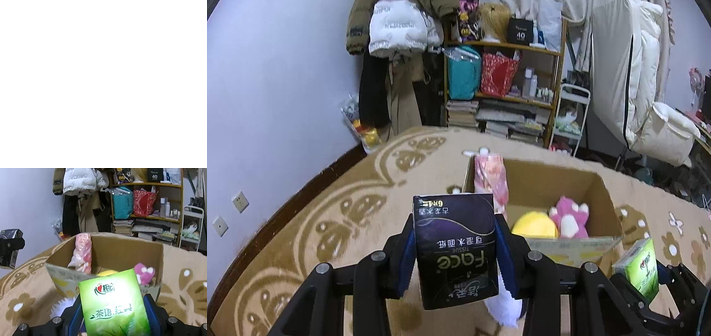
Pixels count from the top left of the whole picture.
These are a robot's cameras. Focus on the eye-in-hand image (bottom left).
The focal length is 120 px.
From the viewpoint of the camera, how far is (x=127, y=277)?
100 mm

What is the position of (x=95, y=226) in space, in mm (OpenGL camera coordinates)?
(-83, 276, -1299)

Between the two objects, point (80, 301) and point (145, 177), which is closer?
point (80, 301)

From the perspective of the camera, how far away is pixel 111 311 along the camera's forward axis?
0.285 feet

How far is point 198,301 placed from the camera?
0.741 ft

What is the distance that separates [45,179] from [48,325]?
1471mm

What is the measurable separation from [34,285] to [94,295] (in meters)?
0.353

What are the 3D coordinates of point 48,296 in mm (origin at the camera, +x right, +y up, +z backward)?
(-161, -122, -308)

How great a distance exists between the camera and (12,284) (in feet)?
1.236

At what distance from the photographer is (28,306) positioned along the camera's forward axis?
275mm

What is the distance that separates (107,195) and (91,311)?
1393mm

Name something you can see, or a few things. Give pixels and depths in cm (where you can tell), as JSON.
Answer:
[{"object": "green tea-leaf tissue pack", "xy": [115, 314], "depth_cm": 8.5}, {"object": "carpet", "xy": [205, 312], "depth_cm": 19.1}, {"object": "cardboard box", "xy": [161, 260]}]

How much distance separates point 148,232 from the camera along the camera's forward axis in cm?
113.4

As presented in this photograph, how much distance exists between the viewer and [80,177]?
2.860 feet

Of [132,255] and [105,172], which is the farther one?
[105,172]

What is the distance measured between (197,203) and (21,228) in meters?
1.631

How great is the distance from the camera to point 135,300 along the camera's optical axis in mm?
89

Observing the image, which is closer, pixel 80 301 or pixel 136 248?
pixel 80 301
